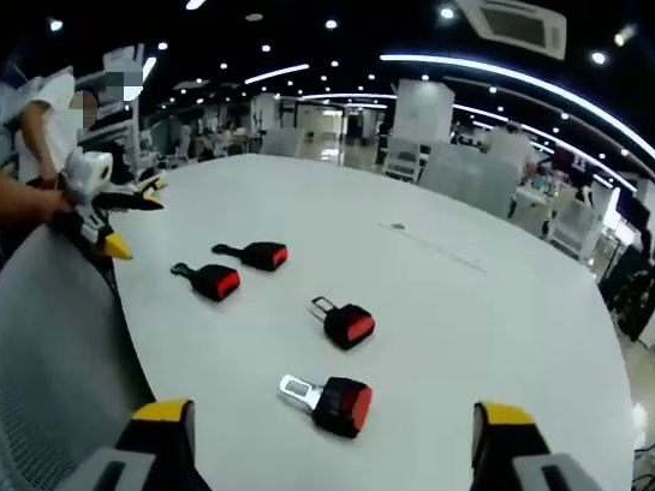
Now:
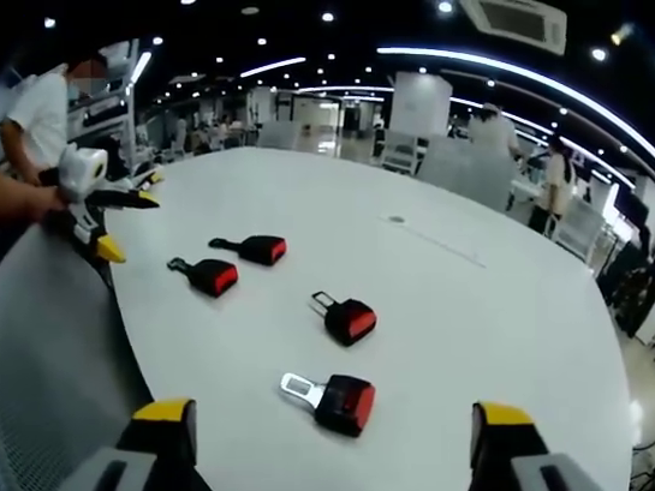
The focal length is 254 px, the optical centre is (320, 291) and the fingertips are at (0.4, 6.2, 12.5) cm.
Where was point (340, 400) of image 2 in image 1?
[337, 401]
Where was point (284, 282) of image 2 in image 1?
[284, 288]
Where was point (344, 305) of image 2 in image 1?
[343, 310]
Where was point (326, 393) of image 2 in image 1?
[323, 394]
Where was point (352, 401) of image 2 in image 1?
[349, 403]
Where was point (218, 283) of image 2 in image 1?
[220, 288]
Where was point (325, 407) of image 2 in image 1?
[322, 408]
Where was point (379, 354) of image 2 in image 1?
[378, 358]
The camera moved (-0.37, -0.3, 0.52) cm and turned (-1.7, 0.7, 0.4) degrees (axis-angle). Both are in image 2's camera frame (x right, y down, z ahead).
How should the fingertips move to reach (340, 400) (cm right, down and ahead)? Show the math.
Same point in image 1: (337, 401)
Lens distortion: small
Corrected for the turn = (337, 401) rotated by (1.7, -0.7, -0.4) degrees = (334, 392)
Parallax in y = 392 - 400 = -8 px, too small to triangulate
Depth by eye ≈ 20.8 cm
Right of the camera ≈ 1.8 cm
Down from the camera ≈ 9.5 cm
From the fingertips = (right, down, depth) - fingertips = (1.8, 9.5, 20.8) - (0.4, 6.2, 12.5) = (1.4, 3.3, 8.3) cm
Between the fingers? no
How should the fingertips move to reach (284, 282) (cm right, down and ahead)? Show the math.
Same point in image 1: (284, 288)
Lens distortion: small
Corrected for the turn = (284, 288) rotated by (1.7, -0.7, -0.4) degrees = (281, 281)
Parallax in x = 281 - 284 = -3 px, too small to triangulate
Depth by eye ≈ 37.0 cm
Right of the camera = (x - centre x) · depth / focal length = (284 - 320) · 37.0 / 254 = -5.2 cm
Down from the camera = (y - centre y) · depth / focal length = (282 - 291) · 37.0 / 254 = -1.3 cm
From the fingertips = (right, down, depth) - fingertips = (-5.2, -1.3, 37.0) - (0.4, 6.2, 12.5) = (-5.6, -7.5, 24.5) cm
Between the fingers? no
